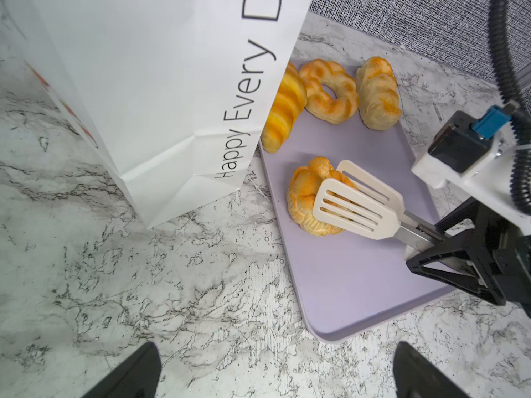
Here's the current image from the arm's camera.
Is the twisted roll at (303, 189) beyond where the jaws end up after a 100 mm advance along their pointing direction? yep
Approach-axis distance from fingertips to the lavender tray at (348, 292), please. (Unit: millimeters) about 165 mm
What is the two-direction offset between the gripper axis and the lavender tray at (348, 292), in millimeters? right by 94 mm, down by 122 mm
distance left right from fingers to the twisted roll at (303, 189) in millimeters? right by 38 mm
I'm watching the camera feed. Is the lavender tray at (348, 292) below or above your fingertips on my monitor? above
